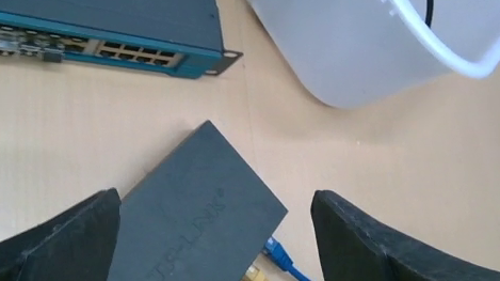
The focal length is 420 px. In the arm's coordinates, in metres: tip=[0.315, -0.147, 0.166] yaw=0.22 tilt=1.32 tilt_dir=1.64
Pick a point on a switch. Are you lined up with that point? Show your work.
Switch: pixel (187, 253)
Spot straight below the gripper: (102, 256)
Error right in the image ≈ 0.050 m
Error up in the image ≈ 0.002 m
Image right, in the arm's axes = (cos(yaw), sin(yaw)) = (cos(0.22), sin(0.22)) = (0.976, 0.218)
Image up, in the arm's axes = (-sin(yaw), cos(yaw)) = (-0.218, 0.976)
Move = error right × image right + error up × image up = 0.050 × (0.976, 0.218) + 0.002 × (-0.218, 0.976) = (0.048, 0.013) m
Goal = tip + move = (0.315, -0.147) + (0.048, 0.013) = (0.363, -0.134) m
Length of the move = √(0.048² + 0.013²) = 0.050 m
Lined up (within 0.02 m)? 0.050 ≥ 0.02, so no
